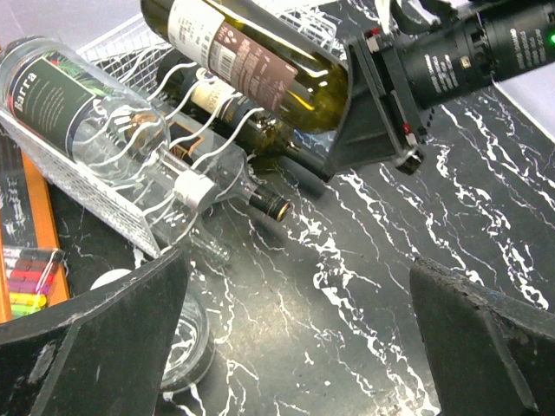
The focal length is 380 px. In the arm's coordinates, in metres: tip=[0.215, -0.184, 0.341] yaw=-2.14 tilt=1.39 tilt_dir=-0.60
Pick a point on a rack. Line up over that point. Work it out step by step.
Rack: pixel (97, 186)
Going straight down, the gripper lands at: (252, 362)
Offset right in the image ≈ -0.163 m
Offset up in the image ≈ 0.136 m
Image right, in the arm's axes = (cos(yaw), sin(yaw)) = (cos(-2.14), sin(-2.14)) = (-0.539, -0.842)
Image up, in the arm's axes = (-sin(yaw), cos(yaw)) = (0.842, -0.539)
Move = offset right * image right + offset up * image up = -0.163 * (-0.539, -0.842) + 0.136 * (0.842, -0.539) = (0.202, 0.064) m
Target = tip + move = (0.215, -0.184) + (0.202, 0.064) = (0.417, -0.120) m
Distance to move = sqrt(0.202^2 + 0.064^2) = 0.212 m
Lined up before moving (within 0.02 m)? 0.212 >= 0.02, so no
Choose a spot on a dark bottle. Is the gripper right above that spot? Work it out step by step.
Dark bottle: pixel (236, 117)
Going straight down, the gripper lands at: (252, 362)
Offset right in the image ≈ -0.045 m
Offset up in the image ≈ 0.302 m
Image right, in the arm's axes = (cos(yaw), sin(yaw)) = (cos(-2.14), sin(-2.14)) = (-0.539, -0.842)
Image up, in the arm's axes = (-sin(yaw), cos(yaw)) = (0.842, -0.539)
Move = offset right * image right + offset up * image up = -0.045 * (-0.539, -0.842) + 0.302 * (0.842, -0.539) = (0.279, -0.125) m
Target = tip + move = (0.215, -0.184) + (0.279, -0.125) = (0.494, -0.309) m
Distance to move = sqrt(0.279^2 + (-0.125)^2) = 0.306 m
Lined up (within 0.02 m)? 0.306 >= 0.02, so no
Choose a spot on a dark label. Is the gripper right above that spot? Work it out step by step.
Dark label: pixel (71, 95)
Going straight down, the gripper lands at: (252, 362)
Offset right in the image ≈ -0.183 m
Offset up in the image ≈ 0.194 m
Image right, in the arm's axes = (cos(yaw), sin(yaw)) = (cos(-2.14), sin(-2.14)) = (-0.539, -0.842)
Image up, in the arm's axes = (-sin(yaw), cos(yaw)) = (0.842, -0.539)
Move = offset right * image right + offset up * image up = -0.183 * (-0.539, -0.842) + 0.194 * (0.842, -0.539) = (0.262, 0.050) m
Target = tip + move = (0.215, -0.184) + (0.262, 0.050) = (0.477, -0.134) m
Distance to move = sqrt(0.262^2 + 0.050^2) = 0.267 m
Lined up (within 0.02 m)? 0.267 >= 0.02, so no
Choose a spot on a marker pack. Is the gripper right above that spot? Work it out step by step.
Marker pack: pixel (28, 282)
Going straight down, the gripper lands at: (252, 362)
Offset right in the image ≈ -0.251 m
Offset up in the image ≈ 0.072 m
Image right, in the arm's axes = (cos(yaw), sin(yaw)) = (cos(-2.14), sin(-2.14)) = (-0.539, -0.842)
Image up, in the arm's axes = (-sin(yaw), cos(yaw)) = (0.842, -0.539)
Move = offset right * image right + offset up * image up = -0.251 * (-0.539, -0.842) + 0.072 * (0.842, -0.539) = (0.196, 0.173) m
Target = tip + move = (0.215, -0.184) + (0.196, 0.173) = (0.411, -0.011) m
Distance to move = sqrt(0.196^2 + 0.173^2) = 0.261 m
Lined up (within 0.02 m)? 0.261 >= 0.02, so no
